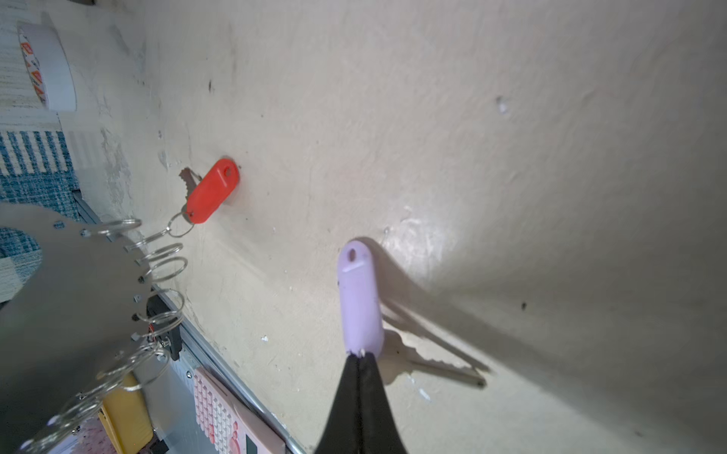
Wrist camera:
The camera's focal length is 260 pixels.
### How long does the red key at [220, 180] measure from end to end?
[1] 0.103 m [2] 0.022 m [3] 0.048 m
[3] 0.048 m

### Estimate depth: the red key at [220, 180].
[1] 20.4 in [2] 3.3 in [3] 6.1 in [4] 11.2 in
[3] 6.1 in

